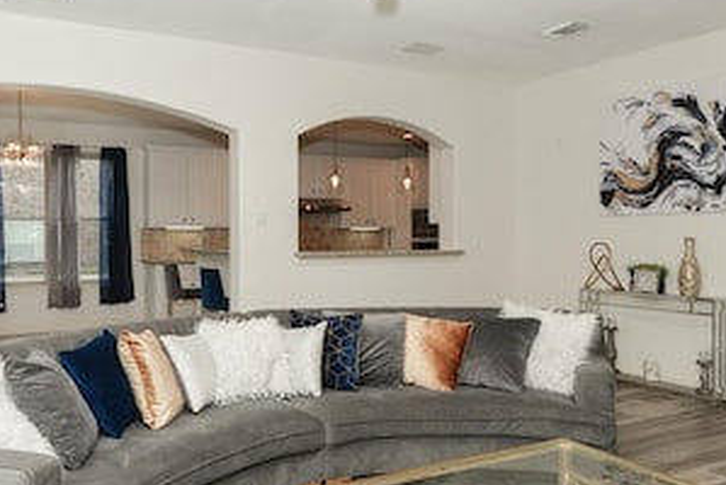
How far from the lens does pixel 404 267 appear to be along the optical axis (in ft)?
19.9

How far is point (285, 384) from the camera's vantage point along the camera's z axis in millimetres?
3164

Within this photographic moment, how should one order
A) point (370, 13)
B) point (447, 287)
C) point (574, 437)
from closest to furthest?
point (574, 437) < point (370, 13) < point (447, 287)

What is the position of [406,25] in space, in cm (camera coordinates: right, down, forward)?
(25, -144, 483)

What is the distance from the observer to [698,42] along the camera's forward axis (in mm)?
5486

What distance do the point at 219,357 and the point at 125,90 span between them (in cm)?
240

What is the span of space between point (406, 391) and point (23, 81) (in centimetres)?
309

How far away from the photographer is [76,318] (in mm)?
8097

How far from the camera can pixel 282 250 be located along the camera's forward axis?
5.33 meters

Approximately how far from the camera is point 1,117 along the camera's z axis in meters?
7.58

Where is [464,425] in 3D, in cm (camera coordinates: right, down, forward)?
(45, 86, 327)

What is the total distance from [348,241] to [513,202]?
290 cm

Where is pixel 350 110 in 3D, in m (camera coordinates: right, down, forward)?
(-0.14, -1.06, 5.72)

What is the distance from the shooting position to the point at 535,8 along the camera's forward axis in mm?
4630

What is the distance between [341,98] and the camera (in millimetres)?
5668

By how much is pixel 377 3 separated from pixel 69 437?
327cm

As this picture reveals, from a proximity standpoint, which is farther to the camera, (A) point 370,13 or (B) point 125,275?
(B) point 125,275

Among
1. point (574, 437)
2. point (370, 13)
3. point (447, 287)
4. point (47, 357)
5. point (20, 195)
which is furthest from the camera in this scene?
point (20, 195)

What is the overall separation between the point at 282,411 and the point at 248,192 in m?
2.58

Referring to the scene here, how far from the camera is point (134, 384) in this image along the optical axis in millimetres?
2651

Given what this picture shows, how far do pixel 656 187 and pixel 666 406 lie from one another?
1659 mm

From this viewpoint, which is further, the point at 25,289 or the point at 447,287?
the point at 25,289

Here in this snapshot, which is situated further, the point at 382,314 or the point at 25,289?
the point at 25,289
